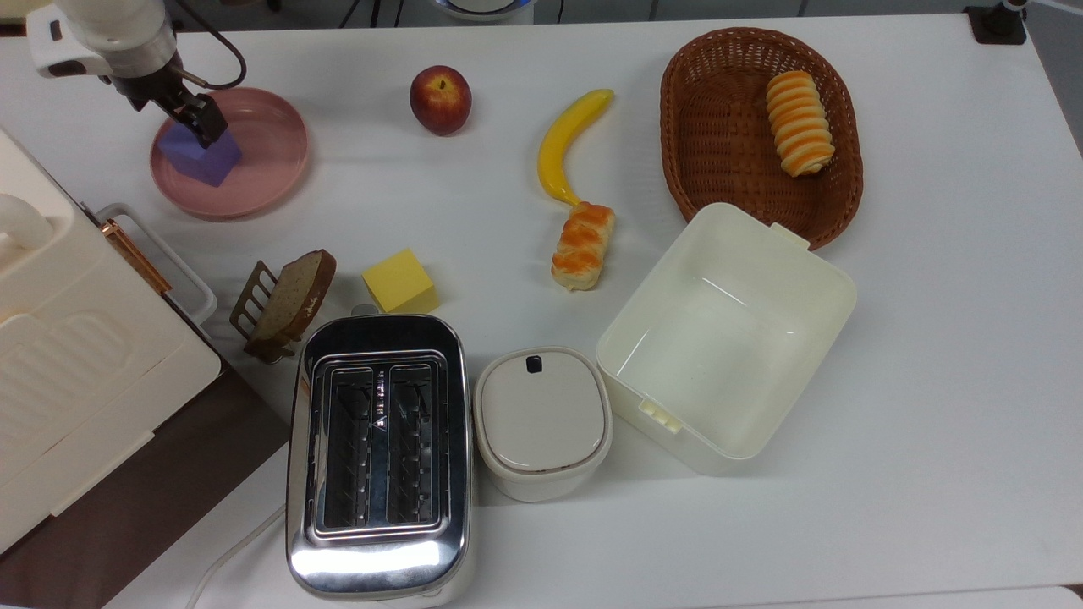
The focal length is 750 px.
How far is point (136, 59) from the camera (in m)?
0.723
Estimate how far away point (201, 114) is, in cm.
82.3
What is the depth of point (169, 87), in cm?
79.8
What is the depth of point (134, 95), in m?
0.788
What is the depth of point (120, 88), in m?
0.782
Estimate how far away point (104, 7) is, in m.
0.647
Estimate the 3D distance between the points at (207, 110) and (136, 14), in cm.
15.9
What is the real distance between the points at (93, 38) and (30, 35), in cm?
7.9
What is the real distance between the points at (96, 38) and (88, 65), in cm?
4.6
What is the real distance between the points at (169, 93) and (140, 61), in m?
0.078
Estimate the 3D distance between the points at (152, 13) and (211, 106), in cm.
14.0
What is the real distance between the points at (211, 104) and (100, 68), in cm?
12.2
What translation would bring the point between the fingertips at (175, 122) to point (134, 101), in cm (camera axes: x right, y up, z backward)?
-3.8, 1.9, 2.3
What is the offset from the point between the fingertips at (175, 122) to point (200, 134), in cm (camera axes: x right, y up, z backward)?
5.0, -2.5, 4.6
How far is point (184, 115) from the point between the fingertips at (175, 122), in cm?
7.3
